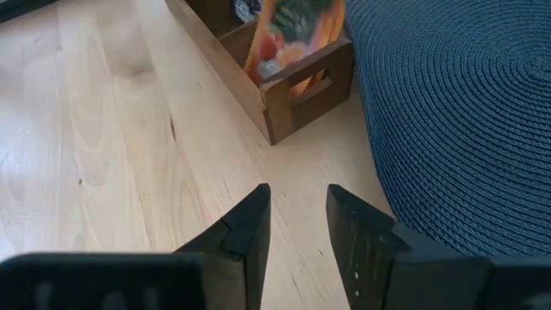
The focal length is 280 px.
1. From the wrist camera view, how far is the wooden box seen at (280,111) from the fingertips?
Estimated at 9.9 centimetres.
